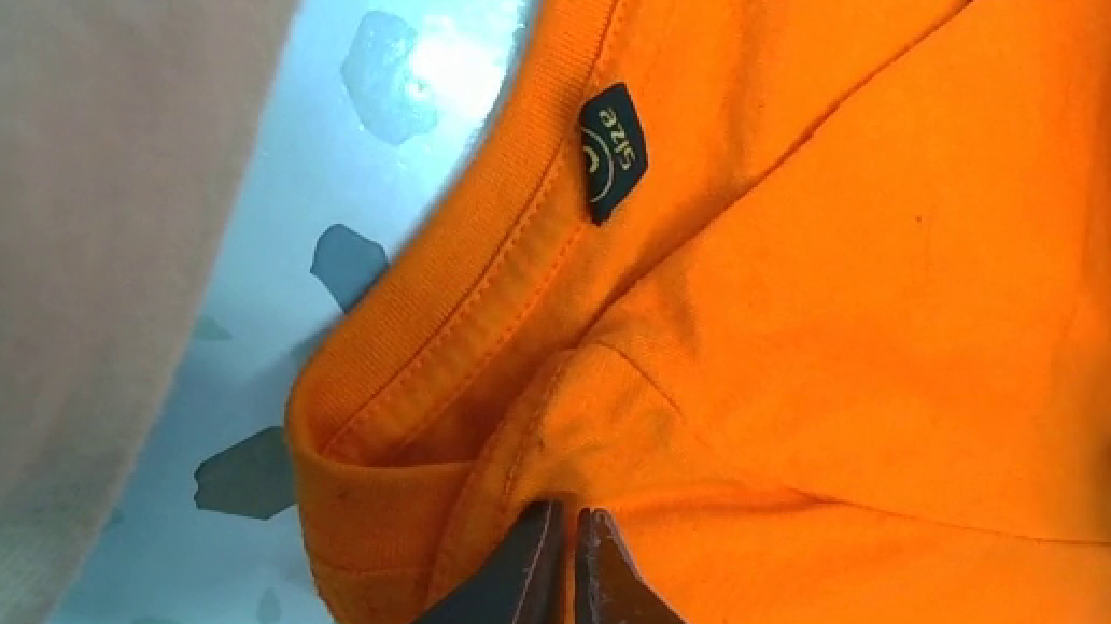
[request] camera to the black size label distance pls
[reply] approx. 13.2cm
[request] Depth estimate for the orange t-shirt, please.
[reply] approx. 17.1cm
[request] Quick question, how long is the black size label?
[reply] approx. 1.8cm
